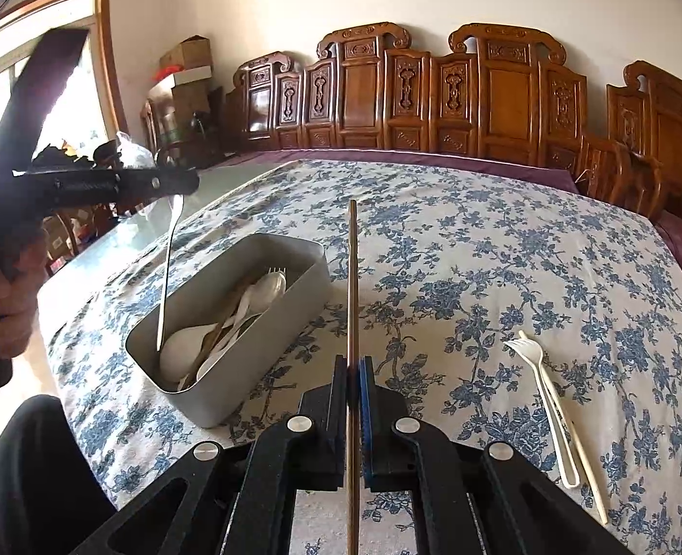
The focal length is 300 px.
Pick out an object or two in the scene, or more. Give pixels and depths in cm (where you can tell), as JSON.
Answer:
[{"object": "white fork", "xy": [543, 392], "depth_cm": 17.8}, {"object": "metal tray", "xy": [276, 348], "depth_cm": 25.4}, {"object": "floral tablecloth", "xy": [523, 266], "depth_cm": 32.1}, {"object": "brown chopstick", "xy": [352, 304]}]

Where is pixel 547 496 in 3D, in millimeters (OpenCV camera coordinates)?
(47, 50, 42)

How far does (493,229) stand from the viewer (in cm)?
39.9

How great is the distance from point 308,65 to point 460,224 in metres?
1.514

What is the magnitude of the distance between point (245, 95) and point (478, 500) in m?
2.141

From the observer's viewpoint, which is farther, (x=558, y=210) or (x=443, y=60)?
(x=443, y=60)

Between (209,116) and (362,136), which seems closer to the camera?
(362,136)

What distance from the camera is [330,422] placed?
0.265ft

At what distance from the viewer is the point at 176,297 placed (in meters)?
0.279

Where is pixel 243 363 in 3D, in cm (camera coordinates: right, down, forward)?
(-7.7, 6.7, 22.0)

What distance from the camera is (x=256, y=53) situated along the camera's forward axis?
147.9 centimetres

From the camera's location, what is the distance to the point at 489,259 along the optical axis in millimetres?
340

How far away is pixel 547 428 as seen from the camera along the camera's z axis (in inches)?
6.46

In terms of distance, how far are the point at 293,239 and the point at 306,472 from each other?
0.287 metres

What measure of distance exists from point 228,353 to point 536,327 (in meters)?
0.276

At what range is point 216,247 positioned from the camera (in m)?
0.463

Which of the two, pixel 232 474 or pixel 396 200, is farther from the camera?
pixel 396 200

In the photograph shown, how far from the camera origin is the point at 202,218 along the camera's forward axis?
1.920 feet
